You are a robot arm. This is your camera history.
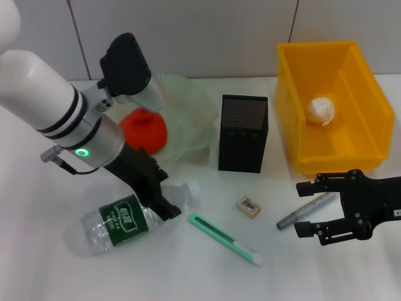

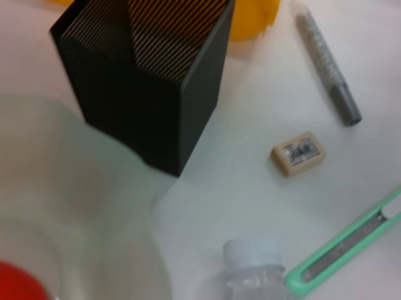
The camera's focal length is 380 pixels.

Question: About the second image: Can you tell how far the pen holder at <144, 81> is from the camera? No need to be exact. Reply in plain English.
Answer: The image puts the pen holder at <144, 81> at a depth of 18 centimeters.

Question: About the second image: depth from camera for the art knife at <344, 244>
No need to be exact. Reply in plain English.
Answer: Looking through the camera, the art knife at <344, 244> is about 25 centimeters away.

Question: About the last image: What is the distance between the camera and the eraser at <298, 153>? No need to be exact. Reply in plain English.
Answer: The eraser at <298, 153> lies at roughly 27 centimeters from the camera.

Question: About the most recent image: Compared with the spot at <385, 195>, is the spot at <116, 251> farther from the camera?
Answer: Nope

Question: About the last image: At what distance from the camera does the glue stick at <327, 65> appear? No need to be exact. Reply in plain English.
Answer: The glue stick at <327, 65> has a depth from the camera of 31 centimeters.

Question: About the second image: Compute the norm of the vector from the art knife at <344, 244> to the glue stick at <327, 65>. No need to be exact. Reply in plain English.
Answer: Taking depth into account, the art knife at <344, 244> and the glue stick at <327, 65> are 14 centimeters apart.

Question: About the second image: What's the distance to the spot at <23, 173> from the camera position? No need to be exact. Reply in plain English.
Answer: The spot at <23, 173> has a depth from the camera of 25 centimeters.

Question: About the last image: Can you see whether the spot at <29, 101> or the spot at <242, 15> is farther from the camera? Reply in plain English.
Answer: Of the spot at <29, 101> and the spot at <242, 15>, the one farther from the camera is the spot at <242, 15>.

